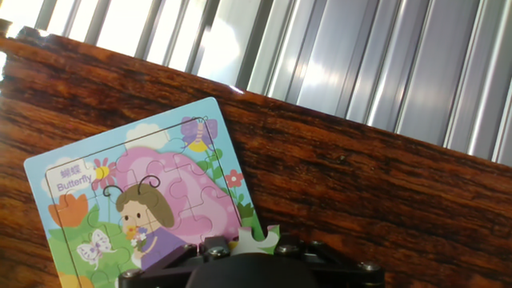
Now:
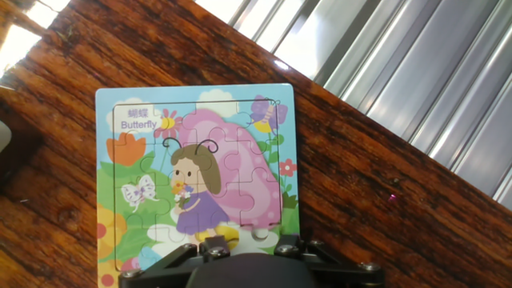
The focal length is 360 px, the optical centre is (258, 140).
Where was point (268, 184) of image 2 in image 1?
[220, 200]
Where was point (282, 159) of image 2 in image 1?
[227, 172]
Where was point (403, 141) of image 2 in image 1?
[338, 118]
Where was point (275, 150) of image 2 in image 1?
[217, 165]
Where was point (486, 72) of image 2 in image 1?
[399, 26]
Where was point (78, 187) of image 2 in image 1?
[35, 262]
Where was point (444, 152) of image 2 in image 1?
[381, 116]
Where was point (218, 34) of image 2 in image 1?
[128, 70]
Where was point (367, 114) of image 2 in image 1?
[297, 103]
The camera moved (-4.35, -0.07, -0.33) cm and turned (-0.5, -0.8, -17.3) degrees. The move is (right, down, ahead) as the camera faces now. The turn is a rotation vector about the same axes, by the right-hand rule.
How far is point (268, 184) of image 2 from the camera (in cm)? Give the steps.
In image 1: (220, 200)
Lens distortion: small
Corrected for the turn = (220, 200) rotated by (0.5, 0.8, 17.3) degrees = (209, 184)
Shift in x = 209 - 268 = -59 px
Pixels from centre = 209 - 258 = -49 px
Depth = (focal length * move right - pixels from centre * move ahead) / shift = (360 * (-4.35) - (-49) * (-0.33)) / (-59) = (-1566 - 16.17) / (-59) = -1582.17 / (-59) = 26.8 cm
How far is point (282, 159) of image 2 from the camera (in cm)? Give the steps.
In image 1: (227, 172)
Lens distortion: small
Corrected for the turn = (227, 172) rotated by (0.5, 0.8, 17.3) degrees = (224, 159)
Shift in x = 224 - 282 = -58 px
Pixels from centre = 224 - 258 = -34 px
Depth = (focal length * move right - pixels from centre * move ahead) / shift = (360 * (-4.35) - (-34) * (-0.33)) / (-58) = (-1566 - 11.22) / (-58) = -1577.22 / (-58) = 27.2 cm
